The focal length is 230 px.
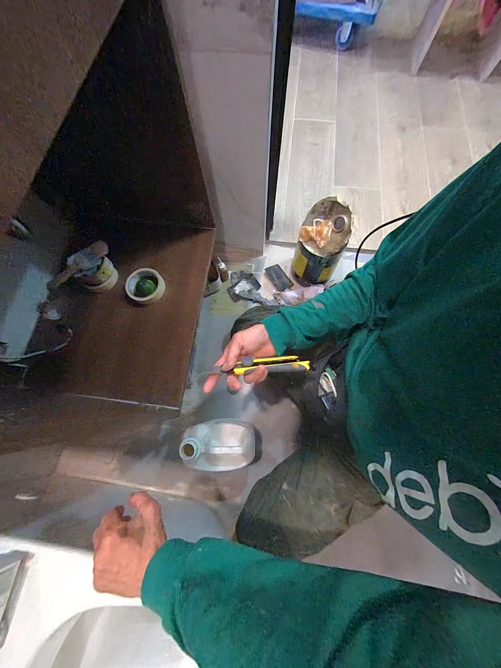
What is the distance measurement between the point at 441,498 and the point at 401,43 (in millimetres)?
2434

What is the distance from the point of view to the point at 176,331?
81.5cm

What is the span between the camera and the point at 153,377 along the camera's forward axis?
74.6cm

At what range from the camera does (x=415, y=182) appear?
41.37 inches

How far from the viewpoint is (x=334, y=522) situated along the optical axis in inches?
18.12

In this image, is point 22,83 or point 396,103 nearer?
point 22,83

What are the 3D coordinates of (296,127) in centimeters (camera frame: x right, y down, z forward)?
(22.0, -97.9, 108.0)

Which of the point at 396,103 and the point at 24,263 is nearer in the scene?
the point at 24,263

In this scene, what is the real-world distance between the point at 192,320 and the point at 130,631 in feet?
2.464

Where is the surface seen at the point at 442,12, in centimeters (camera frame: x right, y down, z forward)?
(111.6, -186.7, 132.0)

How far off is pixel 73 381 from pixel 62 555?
400 mm

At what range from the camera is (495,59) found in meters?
1.258

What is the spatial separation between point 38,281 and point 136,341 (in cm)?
28.2

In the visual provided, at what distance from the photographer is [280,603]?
252mm

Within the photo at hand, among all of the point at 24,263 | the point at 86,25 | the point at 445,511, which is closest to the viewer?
the point at 445,511

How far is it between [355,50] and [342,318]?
2018 millimetres

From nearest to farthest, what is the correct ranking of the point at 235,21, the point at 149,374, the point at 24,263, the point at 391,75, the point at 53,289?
the point at 235,21, the point at 24,263, the point at 53,289, the point at 149,374, the point at 391,75

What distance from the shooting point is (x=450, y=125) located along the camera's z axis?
117.8 cm

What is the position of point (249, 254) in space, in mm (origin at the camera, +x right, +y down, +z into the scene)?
(-5, -327, 931)

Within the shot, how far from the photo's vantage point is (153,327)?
0.770 metres

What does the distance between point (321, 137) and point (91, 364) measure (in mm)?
1407

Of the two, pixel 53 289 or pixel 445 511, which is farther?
pixel 53 289

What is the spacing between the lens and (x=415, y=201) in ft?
3.493
